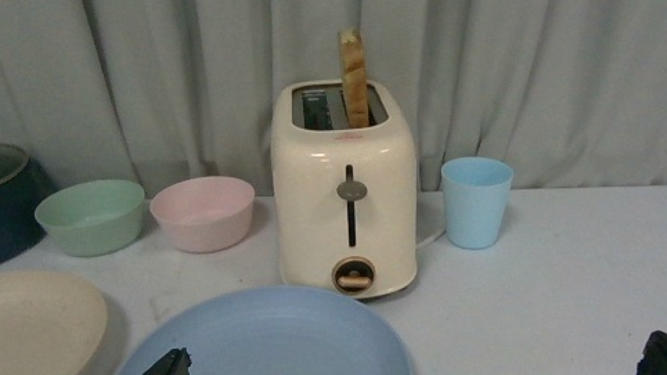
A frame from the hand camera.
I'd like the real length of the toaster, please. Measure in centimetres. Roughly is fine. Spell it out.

eighteen centimetres

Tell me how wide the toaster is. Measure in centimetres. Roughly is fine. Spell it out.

thirteen centimetres

